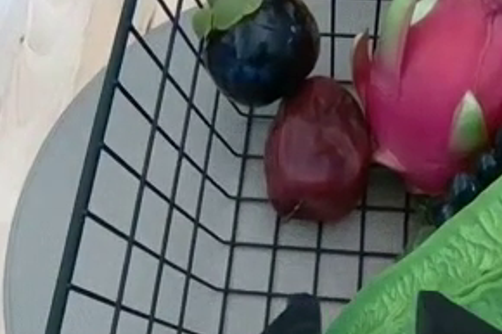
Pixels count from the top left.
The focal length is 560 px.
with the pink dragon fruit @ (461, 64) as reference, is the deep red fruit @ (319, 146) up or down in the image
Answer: down
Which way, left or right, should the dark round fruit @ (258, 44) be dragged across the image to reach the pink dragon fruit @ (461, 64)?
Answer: right
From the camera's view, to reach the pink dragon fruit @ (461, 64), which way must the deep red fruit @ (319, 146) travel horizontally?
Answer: right
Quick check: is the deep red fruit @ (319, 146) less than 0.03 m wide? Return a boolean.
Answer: false
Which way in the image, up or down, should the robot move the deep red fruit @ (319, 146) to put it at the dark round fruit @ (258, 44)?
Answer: up
